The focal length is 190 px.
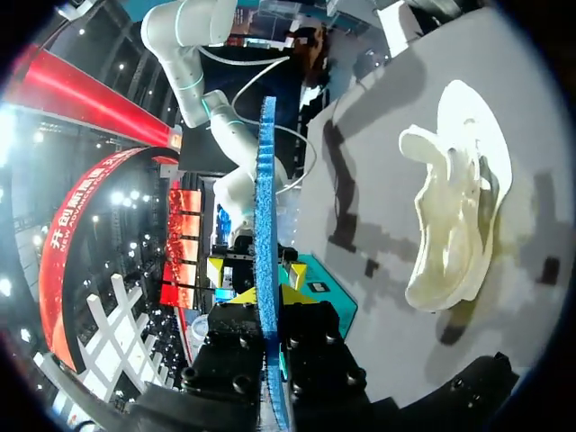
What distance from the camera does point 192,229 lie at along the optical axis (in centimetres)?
646.5

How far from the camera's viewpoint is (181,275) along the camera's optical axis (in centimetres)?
634.1

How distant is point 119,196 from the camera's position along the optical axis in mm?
3820

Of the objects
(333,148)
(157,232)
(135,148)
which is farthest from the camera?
(157,232)

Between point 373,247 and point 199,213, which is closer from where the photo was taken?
point 373,247

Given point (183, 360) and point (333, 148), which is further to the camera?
point (183, 360)

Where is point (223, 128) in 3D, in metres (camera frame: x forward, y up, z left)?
(0.490, 0.250, 0.167)

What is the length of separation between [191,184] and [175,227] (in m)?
1.685

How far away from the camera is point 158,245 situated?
19.970ft

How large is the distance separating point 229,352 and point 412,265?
334mm

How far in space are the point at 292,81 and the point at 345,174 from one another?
98.20 inches

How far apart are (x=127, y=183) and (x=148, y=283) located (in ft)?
12.011

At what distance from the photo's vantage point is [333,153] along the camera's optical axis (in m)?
0.631

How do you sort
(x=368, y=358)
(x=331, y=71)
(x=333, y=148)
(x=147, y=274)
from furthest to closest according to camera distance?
1. (x=147, y=274)
2. (x=331, y=71)
3. (x=333, y=148)
4. (x=368, y=358)

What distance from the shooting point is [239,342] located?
62 millimetres

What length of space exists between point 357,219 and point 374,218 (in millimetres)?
71

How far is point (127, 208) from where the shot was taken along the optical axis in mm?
4256

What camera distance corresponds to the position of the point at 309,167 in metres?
0.879

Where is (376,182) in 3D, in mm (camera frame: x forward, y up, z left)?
(398, 77, -219)

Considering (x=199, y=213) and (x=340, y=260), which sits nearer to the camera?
(x=340, y=260)

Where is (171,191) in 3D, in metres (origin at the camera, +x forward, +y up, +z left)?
(6.148, 0.890, 4.059)

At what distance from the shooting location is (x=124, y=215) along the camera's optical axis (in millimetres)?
4166

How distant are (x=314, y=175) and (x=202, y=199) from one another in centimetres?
648.5
